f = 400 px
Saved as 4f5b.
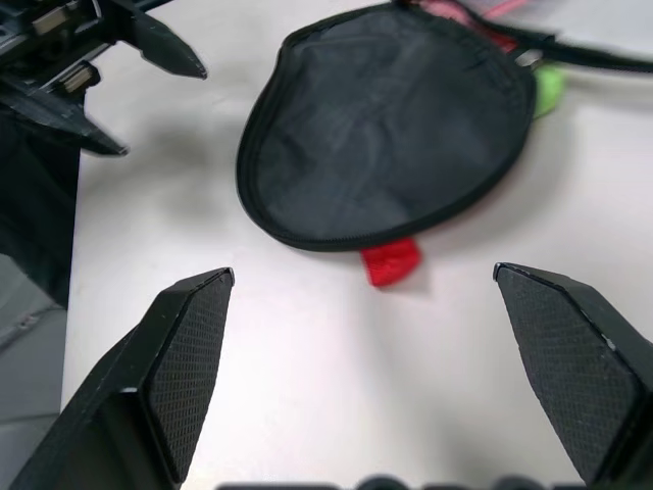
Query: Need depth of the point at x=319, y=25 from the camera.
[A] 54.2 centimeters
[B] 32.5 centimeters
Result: B
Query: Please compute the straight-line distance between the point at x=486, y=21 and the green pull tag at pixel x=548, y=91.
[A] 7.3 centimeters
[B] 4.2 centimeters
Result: A
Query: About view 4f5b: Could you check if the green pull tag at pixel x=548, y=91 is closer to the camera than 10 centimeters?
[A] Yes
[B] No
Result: B
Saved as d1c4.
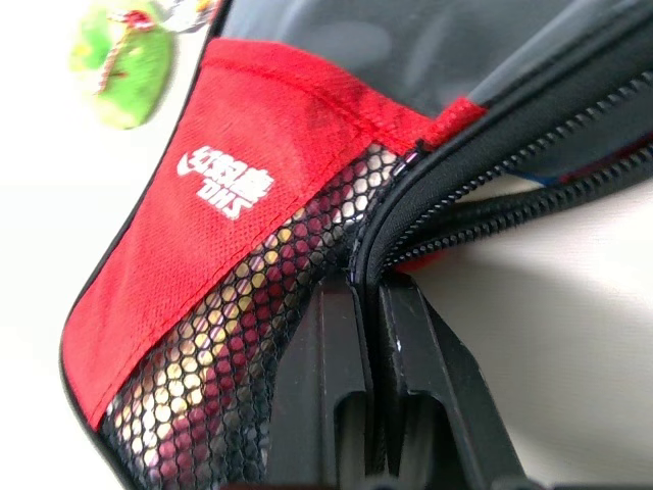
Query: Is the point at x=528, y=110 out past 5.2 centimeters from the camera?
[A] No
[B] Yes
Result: B
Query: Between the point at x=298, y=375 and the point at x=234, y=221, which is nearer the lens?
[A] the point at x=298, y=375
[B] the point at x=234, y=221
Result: A
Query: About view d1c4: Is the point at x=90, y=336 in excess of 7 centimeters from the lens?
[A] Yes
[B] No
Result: A
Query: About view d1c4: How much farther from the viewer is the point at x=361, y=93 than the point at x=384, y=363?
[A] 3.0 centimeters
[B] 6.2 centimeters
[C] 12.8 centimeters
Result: A
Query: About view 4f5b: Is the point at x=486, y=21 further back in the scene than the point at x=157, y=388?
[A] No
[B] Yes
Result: B
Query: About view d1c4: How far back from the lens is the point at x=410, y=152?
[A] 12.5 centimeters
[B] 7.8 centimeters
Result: B
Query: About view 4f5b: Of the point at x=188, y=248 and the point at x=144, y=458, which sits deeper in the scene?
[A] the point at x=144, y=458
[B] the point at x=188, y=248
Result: B
